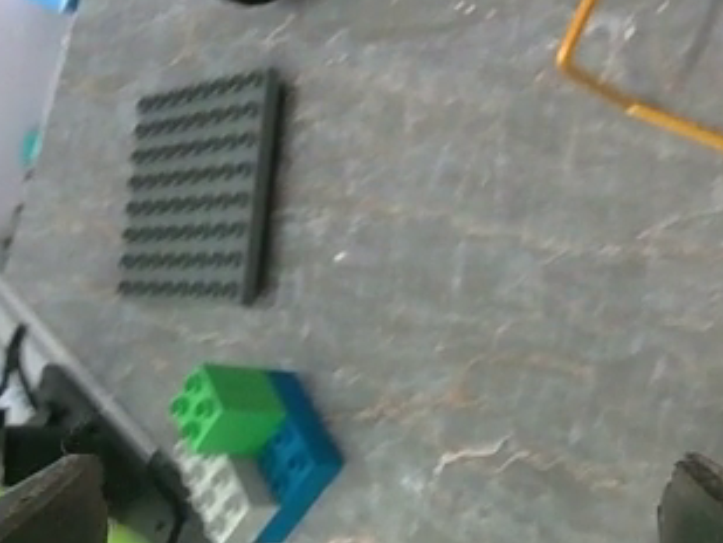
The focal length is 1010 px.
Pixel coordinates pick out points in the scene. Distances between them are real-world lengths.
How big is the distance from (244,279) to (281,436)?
92 mm

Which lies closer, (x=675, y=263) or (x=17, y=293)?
(x=675, y=263)

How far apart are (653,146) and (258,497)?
0.243 m

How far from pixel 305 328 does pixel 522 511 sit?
16.6cm

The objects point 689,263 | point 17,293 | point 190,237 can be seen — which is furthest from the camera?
point 17,293

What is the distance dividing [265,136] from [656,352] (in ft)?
0.849

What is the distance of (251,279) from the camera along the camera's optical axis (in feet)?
1.767

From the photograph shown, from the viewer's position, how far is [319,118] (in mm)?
537

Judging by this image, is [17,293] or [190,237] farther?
[17,293]

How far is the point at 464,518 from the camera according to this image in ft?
1.394

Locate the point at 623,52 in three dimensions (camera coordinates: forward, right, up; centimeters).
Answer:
(40.1, 10.3, 8.5)

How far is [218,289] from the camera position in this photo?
549mm

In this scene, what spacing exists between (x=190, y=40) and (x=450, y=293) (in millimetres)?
284

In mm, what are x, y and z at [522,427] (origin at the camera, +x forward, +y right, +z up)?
(409, 66, -64)

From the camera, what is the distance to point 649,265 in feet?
1.237

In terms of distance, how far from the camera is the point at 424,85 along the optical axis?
482 millimetres

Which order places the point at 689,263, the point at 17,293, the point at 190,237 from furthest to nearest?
the point at 17,293, the point at 190,237, the point at 689,263

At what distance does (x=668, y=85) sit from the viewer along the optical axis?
384 mm

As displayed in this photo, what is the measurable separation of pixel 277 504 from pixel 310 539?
0.029 m

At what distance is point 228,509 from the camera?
18.94 inches

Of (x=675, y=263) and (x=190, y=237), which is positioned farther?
(x=190, y=237)

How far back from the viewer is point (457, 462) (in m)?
0.431

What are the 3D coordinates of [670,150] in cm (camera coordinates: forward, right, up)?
(37.8, 11.5, 4.4)
